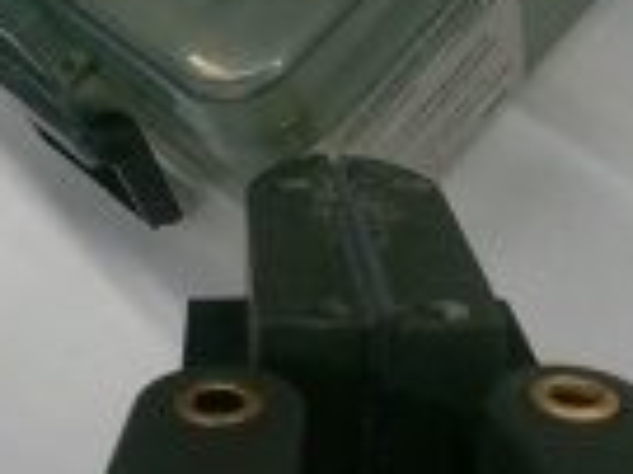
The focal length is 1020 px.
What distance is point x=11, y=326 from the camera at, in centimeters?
about 14.5 cm
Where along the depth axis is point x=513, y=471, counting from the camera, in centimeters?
about 7.0 cm
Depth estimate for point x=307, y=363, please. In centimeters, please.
about 8.0 cm
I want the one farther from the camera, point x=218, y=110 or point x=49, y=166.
point x=49, y=166
